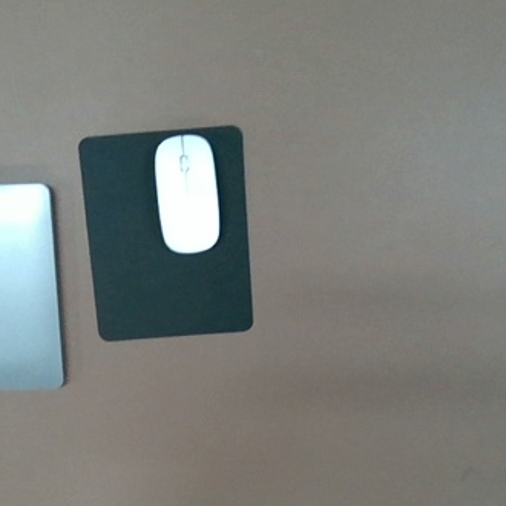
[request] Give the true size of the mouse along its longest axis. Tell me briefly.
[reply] Approximately 12cm.
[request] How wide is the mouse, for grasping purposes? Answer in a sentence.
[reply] I'd say 6cm.
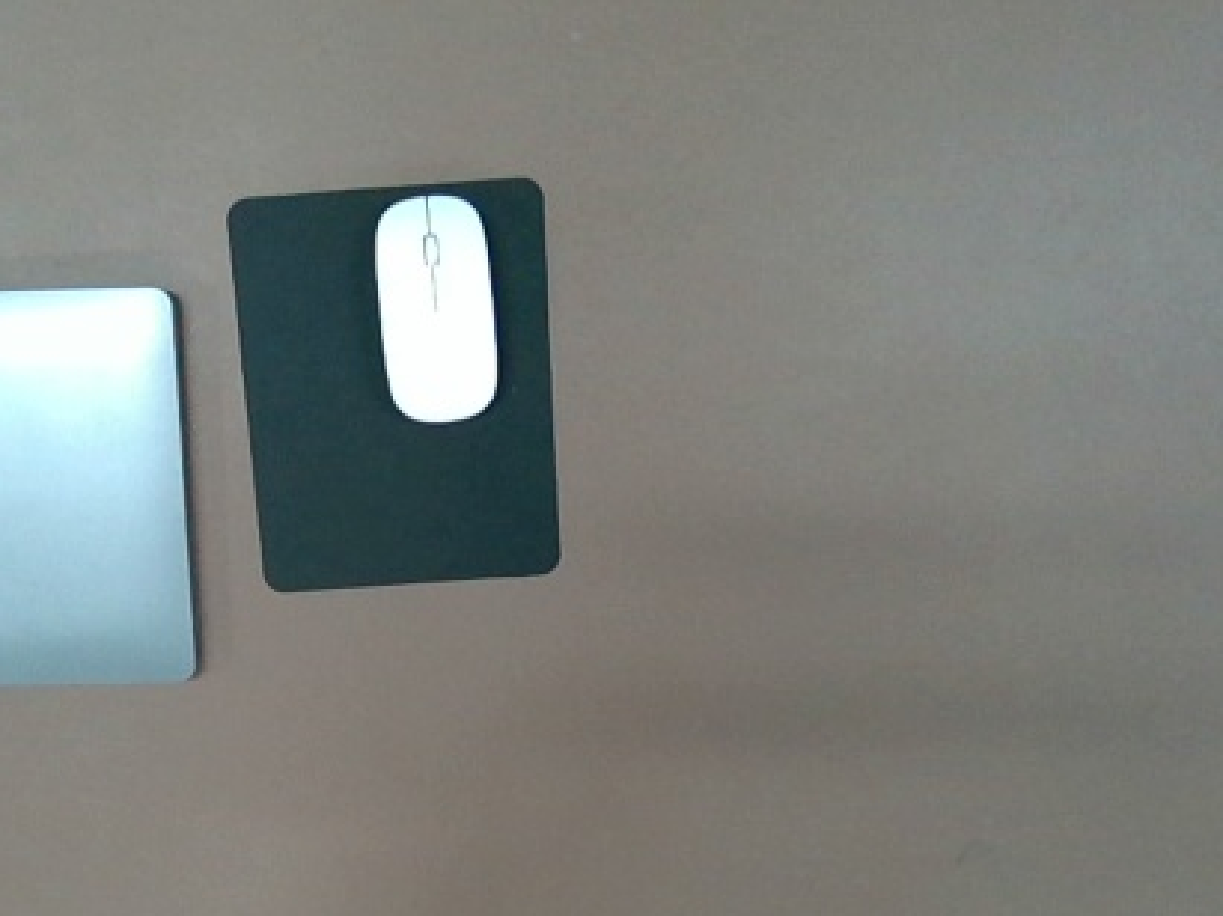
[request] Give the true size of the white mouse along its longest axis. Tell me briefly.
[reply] Approximately 11cm.
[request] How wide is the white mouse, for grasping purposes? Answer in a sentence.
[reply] I'd say 6cm.
